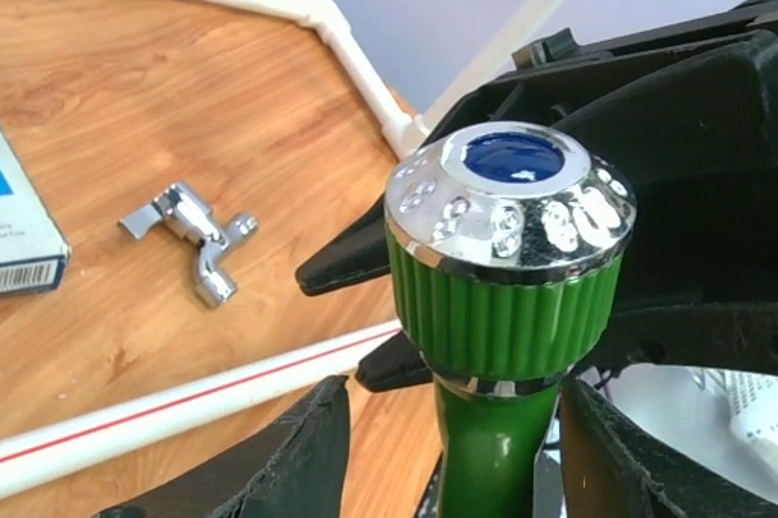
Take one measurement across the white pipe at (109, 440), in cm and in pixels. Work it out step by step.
Actual size: about 2.5 cm
Edge pixels: (101, 410), (115, 457)
Size in pixels = sqrt((115 - 101)^2 + (457 - 410)^2) = 49 px
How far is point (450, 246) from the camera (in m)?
0.100
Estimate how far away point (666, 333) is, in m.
0.159
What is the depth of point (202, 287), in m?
0.423
